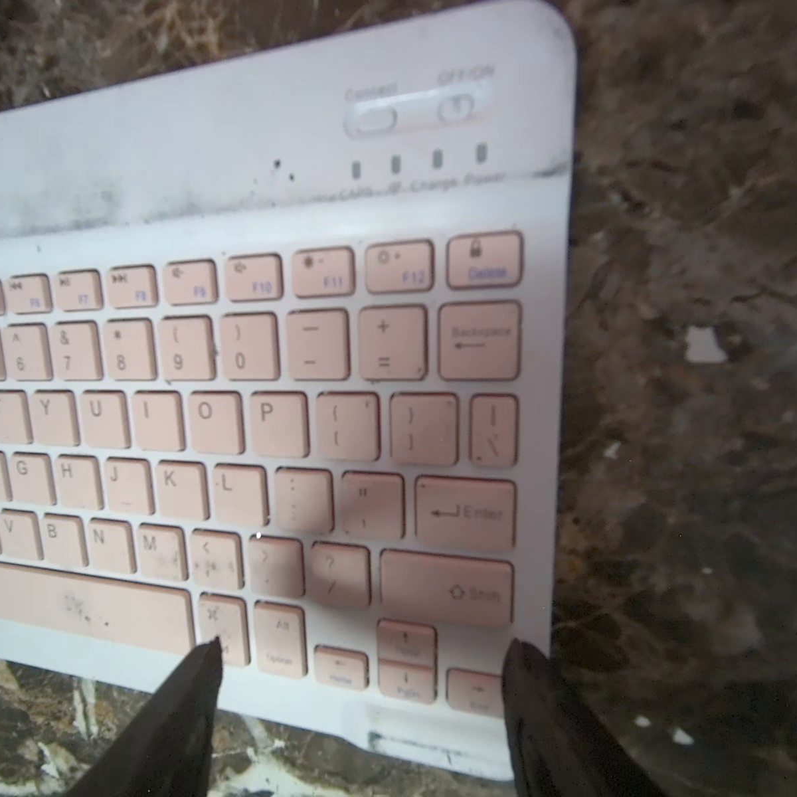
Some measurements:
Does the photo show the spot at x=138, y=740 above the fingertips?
no
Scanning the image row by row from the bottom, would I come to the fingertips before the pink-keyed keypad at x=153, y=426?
yes
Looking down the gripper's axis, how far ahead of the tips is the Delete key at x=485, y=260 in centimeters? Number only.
2.8
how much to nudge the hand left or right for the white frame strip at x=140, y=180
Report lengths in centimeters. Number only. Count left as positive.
+5.3
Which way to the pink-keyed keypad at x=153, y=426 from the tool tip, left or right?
left
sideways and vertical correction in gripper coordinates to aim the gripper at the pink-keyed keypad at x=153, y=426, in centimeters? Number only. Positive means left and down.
+5.3, -3.3
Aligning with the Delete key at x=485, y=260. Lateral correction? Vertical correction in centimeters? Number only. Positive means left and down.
-2.4, -7.3
